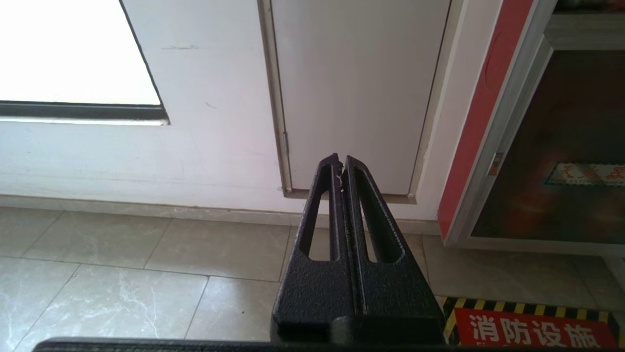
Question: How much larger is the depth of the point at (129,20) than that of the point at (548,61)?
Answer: Approximately 226 millimeters

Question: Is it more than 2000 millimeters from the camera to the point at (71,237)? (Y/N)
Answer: N

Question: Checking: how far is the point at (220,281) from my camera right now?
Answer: Approximately 1294 millimeters

